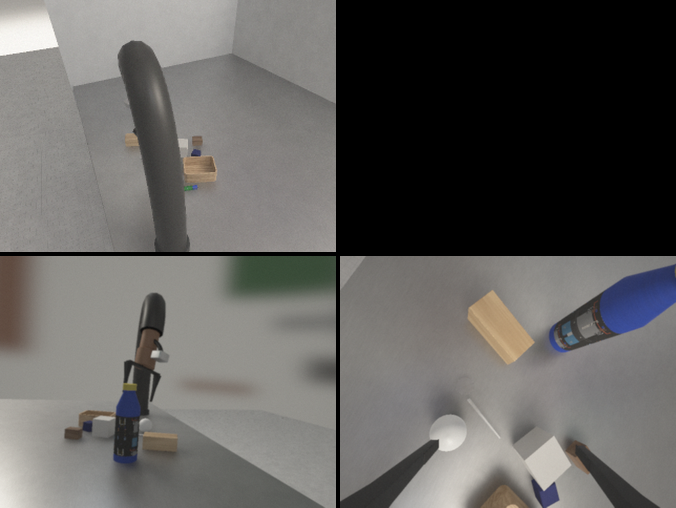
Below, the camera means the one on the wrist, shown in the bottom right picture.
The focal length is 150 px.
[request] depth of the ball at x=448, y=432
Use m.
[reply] 0.17
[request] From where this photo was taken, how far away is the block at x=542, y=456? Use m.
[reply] 0.20
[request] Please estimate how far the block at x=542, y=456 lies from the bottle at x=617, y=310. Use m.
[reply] 0.18
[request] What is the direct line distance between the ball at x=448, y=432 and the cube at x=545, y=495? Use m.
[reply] 0.17
